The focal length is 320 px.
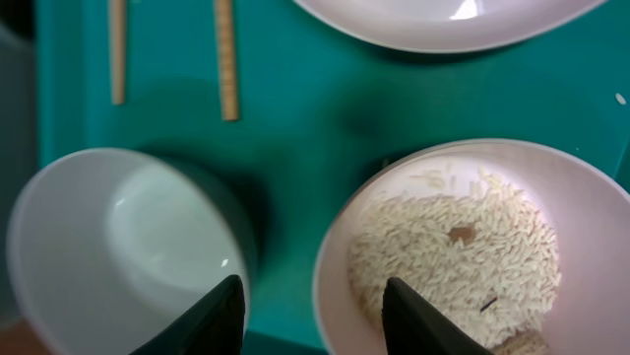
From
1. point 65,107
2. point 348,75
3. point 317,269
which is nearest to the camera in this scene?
point 317,269

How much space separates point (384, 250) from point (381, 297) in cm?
2.3

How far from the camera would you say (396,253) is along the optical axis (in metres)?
0.150

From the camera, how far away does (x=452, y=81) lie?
14.7cm

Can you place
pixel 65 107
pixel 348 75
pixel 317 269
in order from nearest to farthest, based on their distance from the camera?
pixel 317 269
pixel 348 75
pixel 65 107

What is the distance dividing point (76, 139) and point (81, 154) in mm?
60

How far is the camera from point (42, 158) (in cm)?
18.0

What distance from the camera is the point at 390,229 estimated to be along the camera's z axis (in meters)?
0.150

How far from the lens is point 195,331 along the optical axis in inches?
2.44

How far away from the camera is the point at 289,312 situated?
0.184 m

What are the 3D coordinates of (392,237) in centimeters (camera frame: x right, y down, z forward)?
(3.8, 2.9, 15.0)

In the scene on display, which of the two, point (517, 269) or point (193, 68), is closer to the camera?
point (517, 269)

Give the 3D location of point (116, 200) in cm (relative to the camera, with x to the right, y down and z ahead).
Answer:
(-11.0, 1.4, 17.9)

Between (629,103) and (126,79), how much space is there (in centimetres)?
24.4

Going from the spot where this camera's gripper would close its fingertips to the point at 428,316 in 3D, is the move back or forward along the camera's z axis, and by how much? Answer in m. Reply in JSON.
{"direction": "back", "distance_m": 0.027}

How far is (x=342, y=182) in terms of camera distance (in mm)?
165

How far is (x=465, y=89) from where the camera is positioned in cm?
14.7

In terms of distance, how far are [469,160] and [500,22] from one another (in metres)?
0.058

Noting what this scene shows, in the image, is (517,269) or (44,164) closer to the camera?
(517,269)

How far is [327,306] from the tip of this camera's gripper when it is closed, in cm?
4.5

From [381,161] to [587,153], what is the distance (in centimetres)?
9.1

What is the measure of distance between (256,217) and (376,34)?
4.32 inches

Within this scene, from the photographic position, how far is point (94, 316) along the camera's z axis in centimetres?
16.9

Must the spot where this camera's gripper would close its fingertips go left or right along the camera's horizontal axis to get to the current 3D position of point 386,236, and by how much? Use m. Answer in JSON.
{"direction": "right", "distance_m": 0.035}

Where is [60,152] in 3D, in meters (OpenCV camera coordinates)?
(-0.145, -0.014, 0.182)

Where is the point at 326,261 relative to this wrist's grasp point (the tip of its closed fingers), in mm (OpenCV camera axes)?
(6, 1, 41)

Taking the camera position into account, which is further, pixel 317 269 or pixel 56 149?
pixel 56 149
